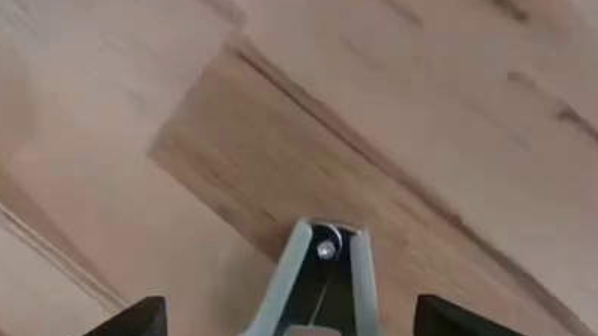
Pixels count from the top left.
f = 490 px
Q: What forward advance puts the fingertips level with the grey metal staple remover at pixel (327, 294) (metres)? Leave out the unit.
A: 0.009
